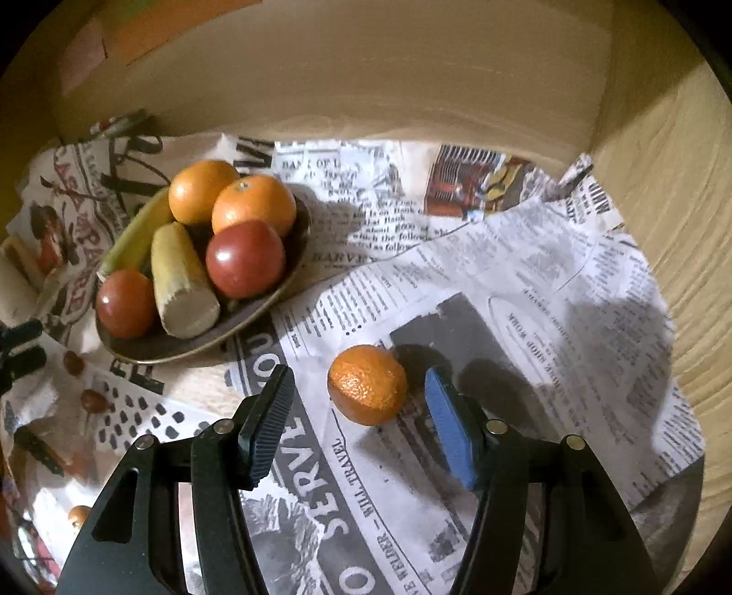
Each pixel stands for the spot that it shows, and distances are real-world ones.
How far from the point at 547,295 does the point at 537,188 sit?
14.0cm

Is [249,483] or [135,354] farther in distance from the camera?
[135,354]

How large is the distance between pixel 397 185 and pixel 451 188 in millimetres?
53

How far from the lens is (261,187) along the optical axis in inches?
6.87

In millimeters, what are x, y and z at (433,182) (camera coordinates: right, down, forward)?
(72, -116, 248)

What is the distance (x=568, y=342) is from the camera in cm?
14.4

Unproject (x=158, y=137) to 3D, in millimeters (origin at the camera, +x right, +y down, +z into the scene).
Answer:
(-197, -164, 192)

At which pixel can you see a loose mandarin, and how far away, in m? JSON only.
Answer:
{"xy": [367, 385], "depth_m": 0.113}

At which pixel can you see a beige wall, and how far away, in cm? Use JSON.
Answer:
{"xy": [366, 83], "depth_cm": 19.9}

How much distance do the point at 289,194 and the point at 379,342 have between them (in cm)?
11.9

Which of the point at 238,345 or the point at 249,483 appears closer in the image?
the point at 249,483

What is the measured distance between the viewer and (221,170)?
19.3cm

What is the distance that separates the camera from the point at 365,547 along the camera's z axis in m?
0.091

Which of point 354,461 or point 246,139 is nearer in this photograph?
point 354,461

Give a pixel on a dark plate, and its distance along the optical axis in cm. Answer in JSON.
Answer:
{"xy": [233, 319], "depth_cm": 15.1}

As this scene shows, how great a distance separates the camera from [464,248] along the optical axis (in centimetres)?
20.5

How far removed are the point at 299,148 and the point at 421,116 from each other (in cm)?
12.8

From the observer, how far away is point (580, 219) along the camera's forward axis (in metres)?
0.199

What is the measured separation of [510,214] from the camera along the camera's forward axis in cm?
22.6

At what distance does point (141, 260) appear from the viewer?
7.01 inches
